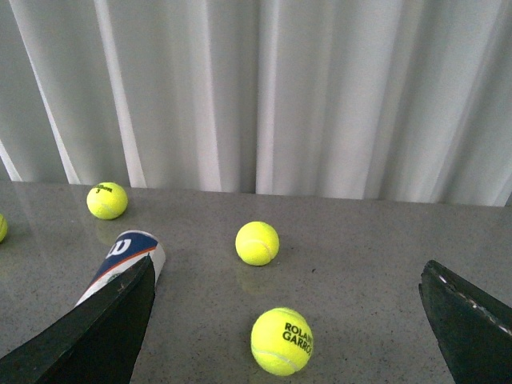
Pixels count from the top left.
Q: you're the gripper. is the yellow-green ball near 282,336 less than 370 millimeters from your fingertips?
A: Yes.
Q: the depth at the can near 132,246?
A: 421 millimeters.
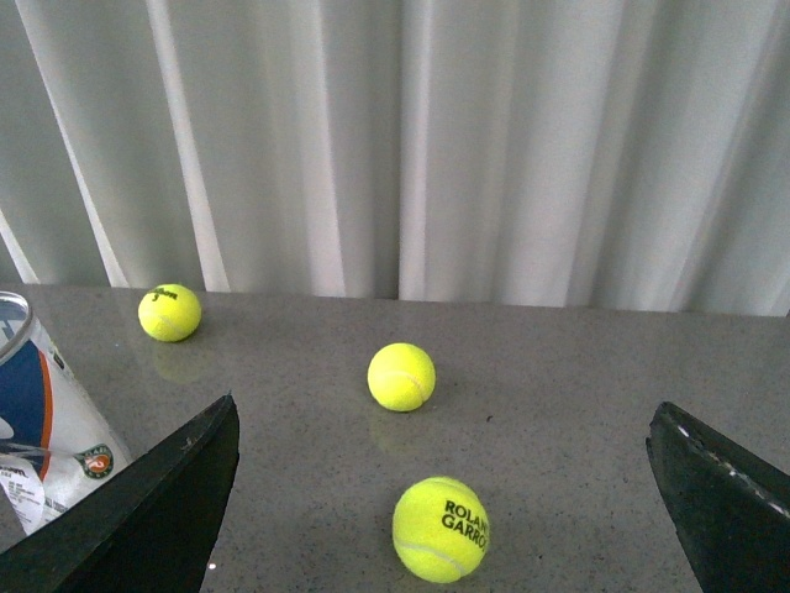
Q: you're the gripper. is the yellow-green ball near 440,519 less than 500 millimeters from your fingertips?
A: Yes.
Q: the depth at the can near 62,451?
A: 263 millimeters.
